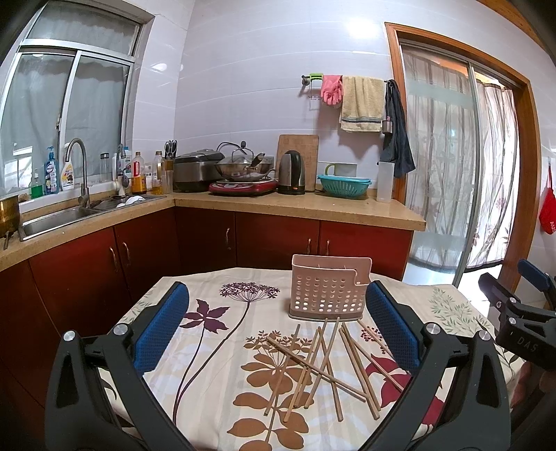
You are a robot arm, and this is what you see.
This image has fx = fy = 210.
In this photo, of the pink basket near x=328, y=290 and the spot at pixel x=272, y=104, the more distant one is the spot at pixel x=272, y=104.
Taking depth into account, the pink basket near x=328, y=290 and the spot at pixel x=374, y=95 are 45 inches apart.
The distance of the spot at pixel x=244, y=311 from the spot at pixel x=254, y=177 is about 29 inches.
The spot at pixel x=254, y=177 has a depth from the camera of 43 inches.
